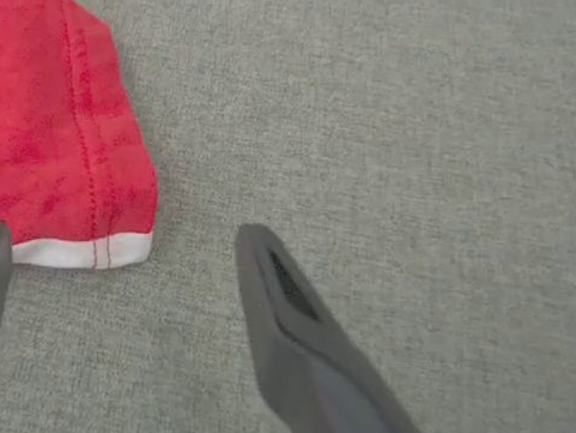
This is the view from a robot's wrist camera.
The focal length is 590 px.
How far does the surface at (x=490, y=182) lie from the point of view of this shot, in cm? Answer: 20.5 centimeters
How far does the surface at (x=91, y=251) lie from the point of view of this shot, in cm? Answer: 14.9 centimeters
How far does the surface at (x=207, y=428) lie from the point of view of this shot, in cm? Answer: 15.3 centimeters
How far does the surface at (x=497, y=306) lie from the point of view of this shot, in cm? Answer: 18.9 centimeters
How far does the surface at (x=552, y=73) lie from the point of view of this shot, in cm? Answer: 23.5 centimeters
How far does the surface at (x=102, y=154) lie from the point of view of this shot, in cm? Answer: 15.0 centimeters
